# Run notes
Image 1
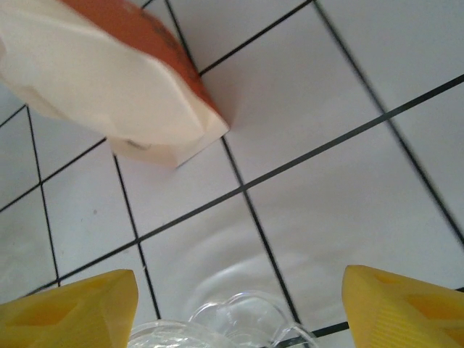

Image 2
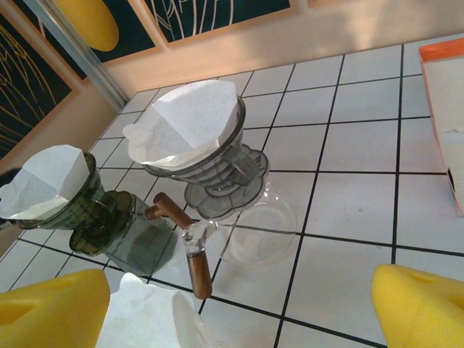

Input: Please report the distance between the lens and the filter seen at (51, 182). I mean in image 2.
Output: 286 millimeters.
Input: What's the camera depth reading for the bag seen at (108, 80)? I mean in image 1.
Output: 155 millimeters from the camera.
